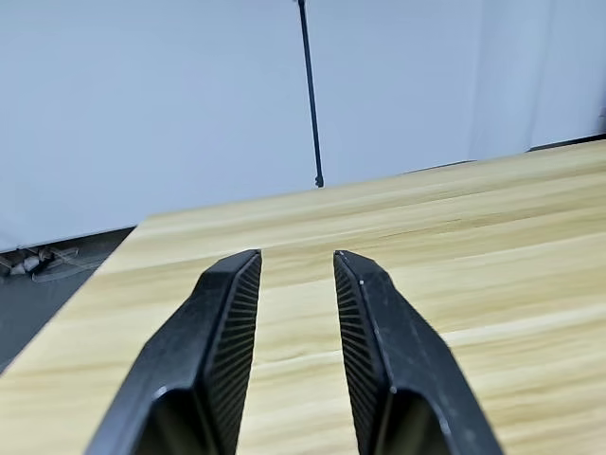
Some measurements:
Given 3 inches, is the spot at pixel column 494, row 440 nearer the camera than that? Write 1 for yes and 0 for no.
1
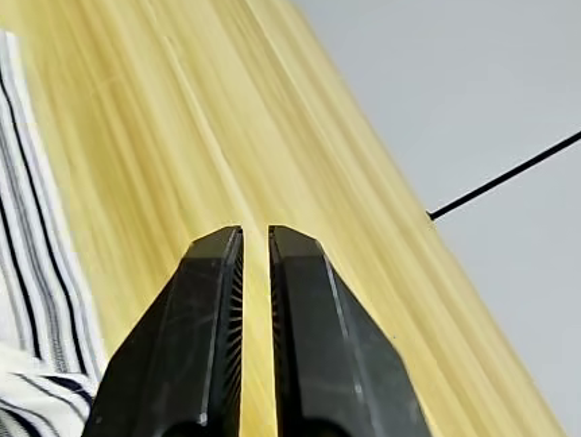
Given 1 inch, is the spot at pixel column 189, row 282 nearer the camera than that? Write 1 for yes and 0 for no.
0
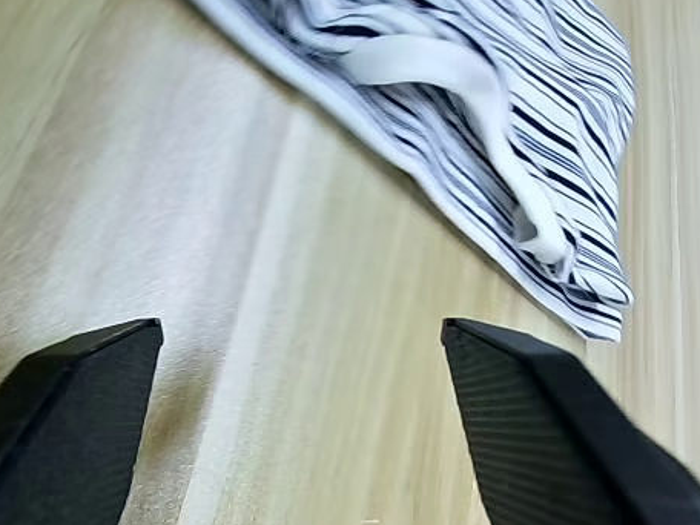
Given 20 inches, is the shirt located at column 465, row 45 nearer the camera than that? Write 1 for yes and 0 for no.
1
